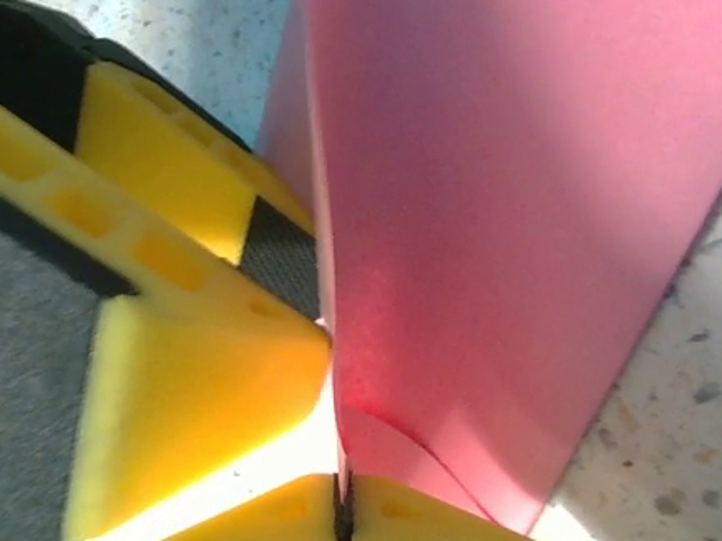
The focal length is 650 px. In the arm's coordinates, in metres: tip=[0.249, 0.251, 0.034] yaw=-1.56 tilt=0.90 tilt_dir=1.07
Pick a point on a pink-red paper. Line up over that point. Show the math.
Pink-red paper: pixel (550, 50)
Going straight down, the gripper lands at: (461, 462)
Error right in the image ≈ 0.017 m
Error up in the image ≈ 0.066 m
Image right, in the arm's axes = (cos(yaw), sin(yaw)) = (cos(-1.56), sin(-1.56)) = (0.011, -1.000)
Image up, in the arm's axes = (-sin(yaw), cos(yaw)) = (1.000, 0.011)
Move = error right · image right + error up · image up = 0.017 · (0.011, -1.000) + 0.066 · (1.000, 0.011) = (0.066, -0.016) m
Goal = tip + move = (0.249, 0.251) + (0.066, -0.016) = (0.315, 0.235) m
Distance to move = √(0.066² + (-0.016)²) = 0.068 m
Lined up before the move (within 0.02 m)? 0.068 ≥ 0.02, so no
